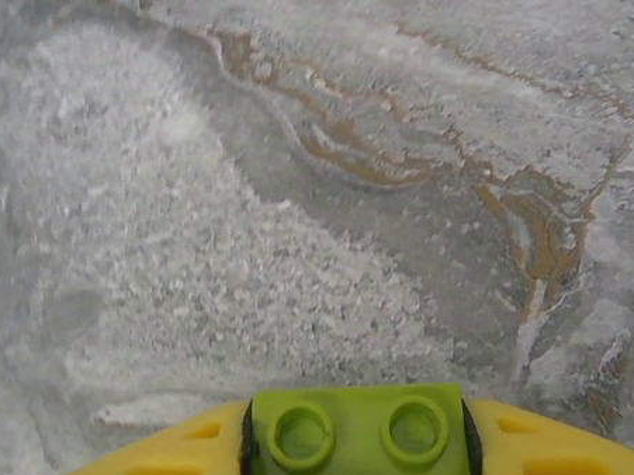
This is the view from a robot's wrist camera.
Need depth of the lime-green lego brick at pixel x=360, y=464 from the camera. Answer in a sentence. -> The depth of the lime-green lego brick at pixel x=360, y=464 is 3.1 inches.
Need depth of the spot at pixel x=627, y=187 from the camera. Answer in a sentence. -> The depth of the spot at pixel x=627, y=187 is 4.7 inches.
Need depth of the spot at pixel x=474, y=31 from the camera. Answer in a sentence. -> The depth of the spot at pixel x=474, y=31 is 6.1 inches.
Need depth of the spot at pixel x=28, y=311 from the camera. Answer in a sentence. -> The depth of the spot at pixel x=28, y=311 is 4.7 inches.
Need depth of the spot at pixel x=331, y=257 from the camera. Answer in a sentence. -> The depth of the spot at pixel x=331, y=257 is 4.7 inches.
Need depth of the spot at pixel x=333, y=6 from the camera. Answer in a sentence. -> The depth of the spot at pixel x=333, y=6 is 6.6 inches.
